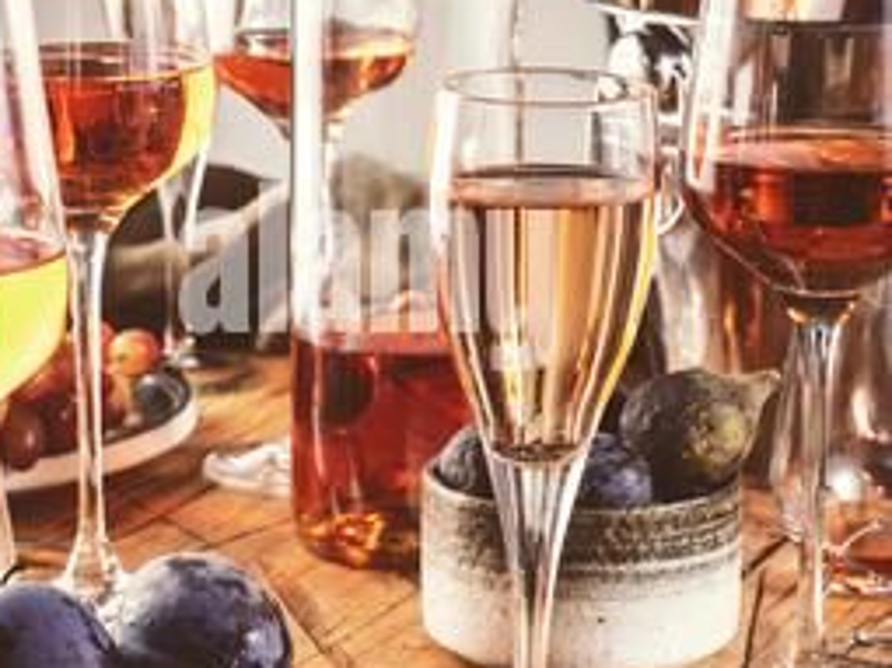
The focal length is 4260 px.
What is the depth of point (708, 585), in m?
1.188
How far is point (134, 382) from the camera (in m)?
1.415
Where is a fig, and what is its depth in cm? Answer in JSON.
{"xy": [694, 428], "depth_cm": 120.1}
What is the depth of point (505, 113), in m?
1.049
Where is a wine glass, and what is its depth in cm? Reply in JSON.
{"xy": [543, 340], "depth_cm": 105.4}
